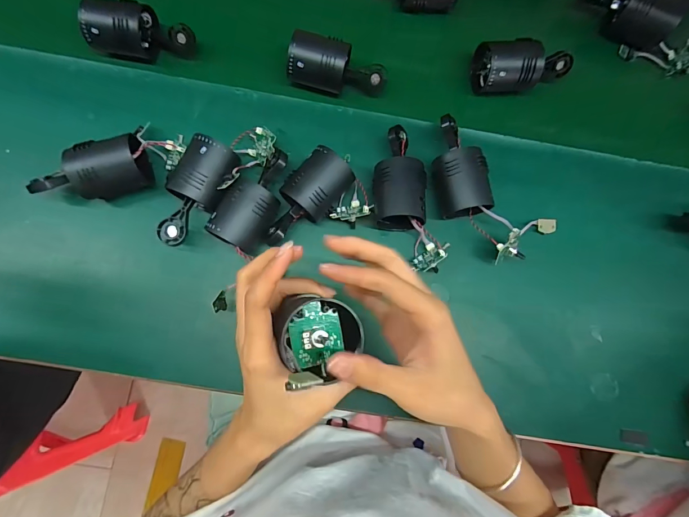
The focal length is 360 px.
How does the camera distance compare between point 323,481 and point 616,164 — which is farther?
point 616,164

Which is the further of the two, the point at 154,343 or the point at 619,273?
the point at 619,273

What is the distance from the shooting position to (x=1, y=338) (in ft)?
1.190

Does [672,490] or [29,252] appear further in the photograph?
[672,490]

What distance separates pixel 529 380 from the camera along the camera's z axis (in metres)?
0.407

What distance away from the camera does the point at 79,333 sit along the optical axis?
37.5cm

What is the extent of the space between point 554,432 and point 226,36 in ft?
2.679

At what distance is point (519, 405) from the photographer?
0.401 m

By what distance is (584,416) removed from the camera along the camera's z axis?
41.0 centimetres

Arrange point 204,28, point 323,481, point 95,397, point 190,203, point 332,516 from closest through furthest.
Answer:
point 332,516
point 323,481
point 190,203
point 204,28
point 95,397

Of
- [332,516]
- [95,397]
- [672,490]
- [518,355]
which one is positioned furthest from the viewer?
[95,397]

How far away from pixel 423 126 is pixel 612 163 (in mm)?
245

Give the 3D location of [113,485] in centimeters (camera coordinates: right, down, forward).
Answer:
(-67.1, 65.9, 103.1)

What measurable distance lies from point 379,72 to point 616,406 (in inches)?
18.67

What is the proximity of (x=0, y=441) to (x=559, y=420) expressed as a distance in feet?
2.508

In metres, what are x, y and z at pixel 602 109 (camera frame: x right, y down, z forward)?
(0.413, -0.239, 0.583)

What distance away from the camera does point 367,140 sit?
440 millimetres

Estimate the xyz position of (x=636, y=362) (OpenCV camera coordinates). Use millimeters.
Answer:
(414, 148, 521)

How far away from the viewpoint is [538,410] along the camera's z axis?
15.95 inches

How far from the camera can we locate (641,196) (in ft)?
1.545

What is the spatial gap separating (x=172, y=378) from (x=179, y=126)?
0.956 ft

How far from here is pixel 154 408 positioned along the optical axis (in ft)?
3.547

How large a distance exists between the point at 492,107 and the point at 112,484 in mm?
1380
